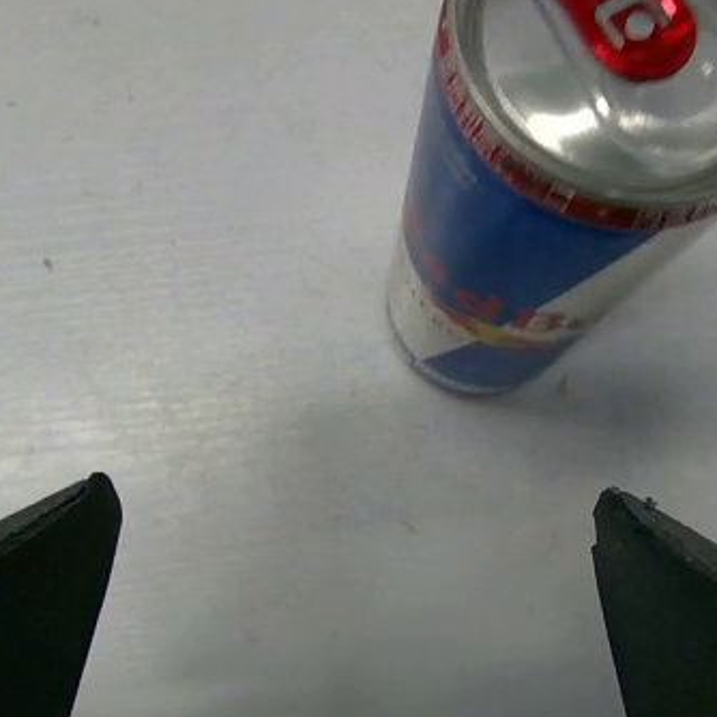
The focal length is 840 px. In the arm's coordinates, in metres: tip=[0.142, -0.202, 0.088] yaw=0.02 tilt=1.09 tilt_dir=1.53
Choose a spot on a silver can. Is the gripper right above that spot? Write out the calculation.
Silver can: at (630, 56)
Where the gripper would land: (332, 531)
Offset right in the image ≈ 0.031 m
Offset up in the image ≈ 0.053 m
Image right, in the arm's axes = (cos(yaw), sin(yaw)) = (cos(0.02), sin(0.02)) = (1.000, 0.020)
Image up, in the arm's axes = (-sin(yaw), cos(yaw)) = (-0.020, 1.000)
Move = offset right · image right + offset up · image up = 0.031 · (1.000, 0.020) + 0.053 · (-0.020, 1.000) = (0.030, 0.054) m
New position = tip + move = (0.142, -0.202) + (0.030, 0.054) = (0.172, -0.148) m
Distance to move = √(0.030² + 0.054²) = 0.062 m
Lined up (within 0.02 m)? 0.062 ≥ 0.02, so no
